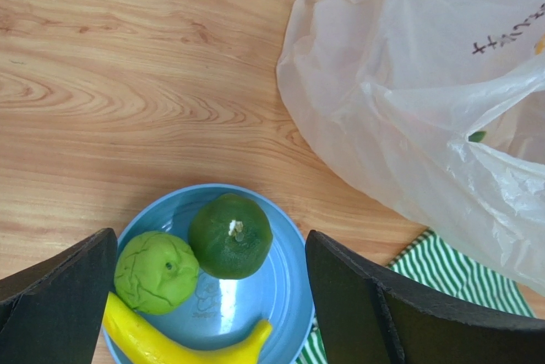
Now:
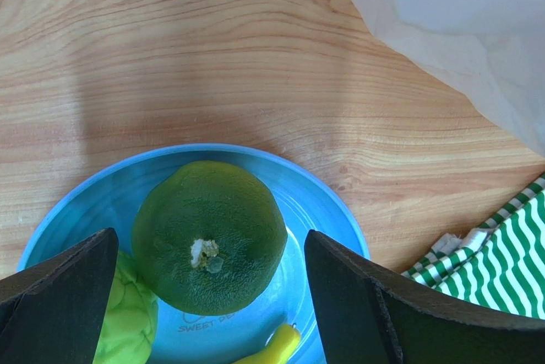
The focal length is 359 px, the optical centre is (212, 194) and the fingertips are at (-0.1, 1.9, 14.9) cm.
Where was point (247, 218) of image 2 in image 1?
[257, 216]
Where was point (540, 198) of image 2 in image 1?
[411, 253]
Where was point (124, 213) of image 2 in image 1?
[176, 225]
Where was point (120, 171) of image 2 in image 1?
[187, 193]
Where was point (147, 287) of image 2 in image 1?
[196, 254]
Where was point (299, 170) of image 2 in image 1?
[280, 210]
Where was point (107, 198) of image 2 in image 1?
[172, 211]
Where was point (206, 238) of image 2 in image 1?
[238, 220]
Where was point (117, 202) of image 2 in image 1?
[174, 217]
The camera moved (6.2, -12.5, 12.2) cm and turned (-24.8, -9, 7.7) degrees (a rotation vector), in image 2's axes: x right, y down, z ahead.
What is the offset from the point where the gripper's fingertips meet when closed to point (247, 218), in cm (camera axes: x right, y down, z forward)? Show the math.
In image 1: (257, 216)
Lens distortion: small
Corrected for the turn = (257, 216) rotated by (24.8, 9, -7.7) degrees = (314, 41)
Disparity in y = 41 - 218 = -177 px
Pixels from centre = 41 - 194 = -153 px
Depth = (focal length × move down - pixels from centre × move ahead) / disparity = (359 × (-12.5) - (-153) × 12.2) / (-177) = (-4487.5 - (-1866.6)) / (-177) = -2620.9 / (-177) = 14.8 cm
Right of the camera = (x - centre x) × depth / focal length = (247 - 212) × 14.8 / 359 = 1.4 cm
Down from the camera = (y - centre y) × depth / focal length = (218 - 194) × 14.8 / 359 = 1.0 cm
From the fingertips = (right, down, depth) - fingertips = (1.4, 1.0, 14.8) - (-0.1, 1.9, 14.9) = (1.5, -0.9, -0.1) cm
Between the fingers? maybe
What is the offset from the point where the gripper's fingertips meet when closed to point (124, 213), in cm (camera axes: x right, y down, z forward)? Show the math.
In image 1: (176, 225)
Lens distortion: small
Corrected for the turn = (176, 225) rotated by (24.8, 9, -7.7) degrees = (227, 66)
Disparity in y = 66 - 213 = -147 px
Pixels from centre = 66 - 194 = -128 px
Depth = (focal length × move down - pixels from centre × move ahead) / disparity = (359 × (-12.5) - (-128) × 12.2) / (-147) = (-4487.5 - (-1561.6)) / (-147) = -2925.9 / (-147) = 19.9 cm
Right of the camera = (x - centre x) × depth / focal length = (124 - 212) × 19.9 / 359 = -4.9 cm
Down from the camera = (y - centre y) × depth / focal length = (213 - 194) × 19.9 / 359 = 1.1 cm
From the fingertips = (right, down, depth) - fingertips = (-4.9, 1.1, 19.9) - (-0.1, 1.9, 14.9) = (-4.8, -0.8, 5.0) cm
Between the fingers? no
